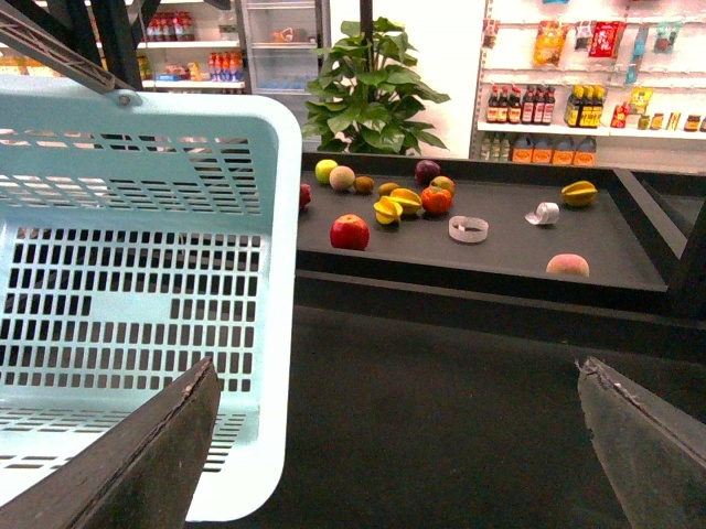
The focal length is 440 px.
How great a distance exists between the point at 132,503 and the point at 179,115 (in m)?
0.280

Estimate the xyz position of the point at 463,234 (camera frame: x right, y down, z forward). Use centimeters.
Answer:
(27.9, -8.9, 110.4)

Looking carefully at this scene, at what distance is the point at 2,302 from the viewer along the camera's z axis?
0.444 m

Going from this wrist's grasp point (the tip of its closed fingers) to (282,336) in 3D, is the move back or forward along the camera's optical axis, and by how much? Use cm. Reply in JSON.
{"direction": "forward", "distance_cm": 15.9}

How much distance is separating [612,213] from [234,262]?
45.49 inches

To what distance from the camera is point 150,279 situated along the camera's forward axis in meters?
0.481

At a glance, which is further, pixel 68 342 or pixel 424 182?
pixel 424 182

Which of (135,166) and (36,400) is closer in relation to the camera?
(135,166)

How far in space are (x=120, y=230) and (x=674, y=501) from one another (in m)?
0.524

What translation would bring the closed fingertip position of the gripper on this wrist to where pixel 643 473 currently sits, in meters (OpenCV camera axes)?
(0.045, 0.015, -0.021)

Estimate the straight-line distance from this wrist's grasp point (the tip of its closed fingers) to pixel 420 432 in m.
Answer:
0.536

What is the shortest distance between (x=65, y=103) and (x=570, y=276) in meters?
0.815

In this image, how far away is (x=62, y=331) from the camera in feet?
1.503

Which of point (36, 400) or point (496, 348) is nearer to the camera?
point (36, 400)

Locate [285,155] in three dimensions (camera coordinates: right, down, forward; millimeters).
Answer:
(-44, -74, 284)

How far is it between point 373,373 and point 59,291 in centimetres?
43.3

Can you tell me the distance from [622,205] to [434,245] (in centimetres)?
59.5

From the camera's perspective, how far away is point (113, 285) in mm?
477

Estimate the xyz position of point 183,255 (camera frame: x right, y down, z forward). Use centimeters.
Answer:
(-18.8, -1.6, 48.7)

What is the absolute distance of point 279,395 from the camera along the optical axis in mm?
254

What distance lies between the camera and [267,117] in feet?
0.966

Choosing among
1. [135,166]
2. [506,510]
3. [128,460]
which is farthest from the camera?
[506,510]

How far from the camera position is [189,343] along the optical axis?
1.514 ft

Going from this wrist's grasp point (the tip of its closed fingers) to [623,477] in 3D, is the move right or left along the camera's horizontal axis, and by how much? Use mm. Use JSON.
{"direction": "right", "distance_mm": 45}

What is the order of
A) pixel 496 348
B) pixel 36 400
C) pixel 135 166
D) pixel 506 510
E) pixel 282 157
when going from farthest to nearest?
pixel 496 348 > pixel 506 510 > pixel 36 400 > pixel 135 166 > pixel 282 157

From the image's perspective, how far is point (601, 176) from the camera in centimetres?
137.8

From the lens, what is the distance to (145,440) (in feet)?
0.235
